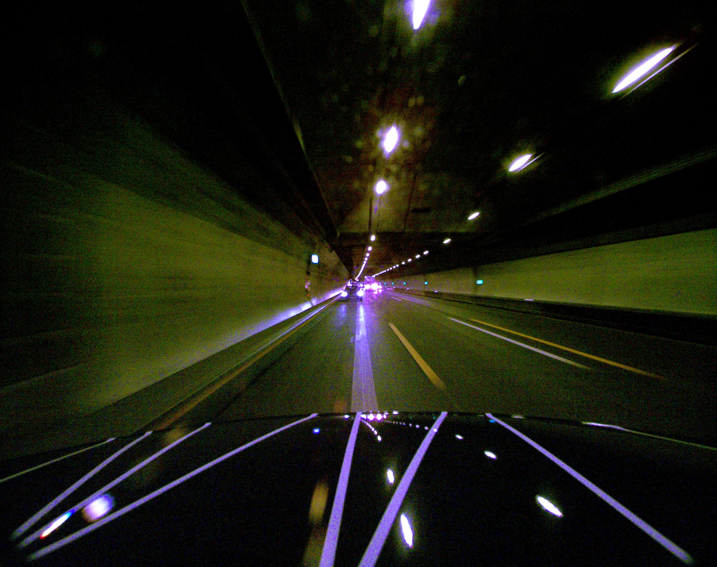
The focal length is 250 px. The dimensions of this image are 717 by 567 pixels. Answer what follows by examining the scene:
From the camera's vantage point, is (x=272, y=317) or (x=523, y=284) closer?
(x=272, y=317)

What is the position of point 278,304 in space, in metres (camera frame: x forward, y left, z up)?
(10.73, 3.49, -0.78)

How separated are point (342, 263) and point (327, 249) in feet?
55.9

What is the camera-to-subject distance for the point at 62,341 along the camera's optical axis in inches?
117

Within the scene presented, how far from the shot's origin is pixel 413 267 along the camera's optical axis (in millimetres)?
51268

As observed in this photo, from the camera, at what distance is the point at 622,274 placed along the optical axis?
11.7 meters

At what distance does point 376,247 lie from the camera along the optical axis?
1005 inches

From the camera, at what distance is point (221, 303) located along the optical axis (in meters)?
6.51

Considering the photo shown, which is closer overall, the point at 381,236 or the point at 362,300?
the point at 381,236

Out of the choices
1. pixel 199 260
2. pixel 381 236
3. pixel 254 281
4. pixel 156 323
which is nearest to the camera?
pixel 156 323

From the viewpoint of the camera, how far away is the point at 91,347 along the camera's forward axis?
329 cm

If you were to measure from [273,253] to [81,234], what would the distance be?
688 cm

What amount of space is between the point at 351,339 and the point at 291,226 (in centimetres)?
591

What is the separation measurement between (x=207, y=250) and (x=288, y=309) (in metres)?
6.38

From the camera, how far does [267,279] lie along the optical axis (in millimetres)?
9815

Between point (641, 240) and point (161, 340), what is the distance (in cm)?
1678

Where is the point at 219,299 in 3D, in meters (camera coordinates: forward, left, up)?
(6.41, 3.57, -0.33)

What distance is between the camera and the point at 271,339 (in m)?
7.67

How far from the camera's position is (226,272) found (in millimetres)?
6847

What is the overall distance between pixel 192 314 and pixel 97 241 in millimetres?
2217

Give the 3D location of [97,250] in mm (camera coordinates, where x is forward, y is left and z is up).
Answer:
(3475, 3616, 491)

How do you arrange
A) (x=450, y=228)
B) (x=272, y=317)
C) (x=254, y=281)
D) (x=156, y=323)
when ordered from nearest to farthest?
(x=156, y=323)
(x=254, y=281)
(x=272, y=317)
(x=450, y=228)

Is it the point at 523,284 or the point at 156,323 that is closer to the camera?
the point at 156,323
